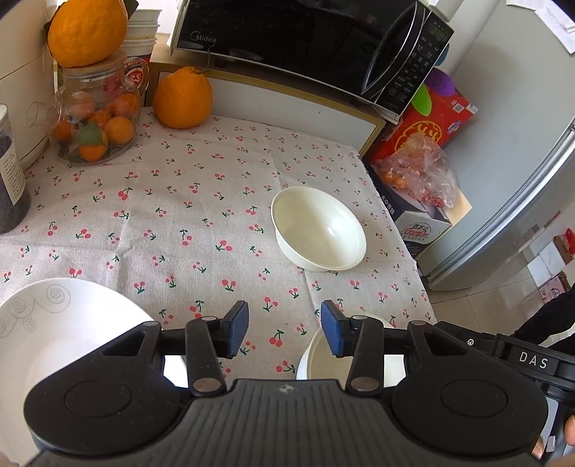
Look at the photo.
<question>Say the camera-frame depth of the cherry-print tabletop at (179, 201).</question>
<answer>approximately 27.1 cm</answer>
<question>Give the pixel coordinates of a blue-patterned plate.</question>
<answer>I can't spot any blue-patterned plate.</answer>
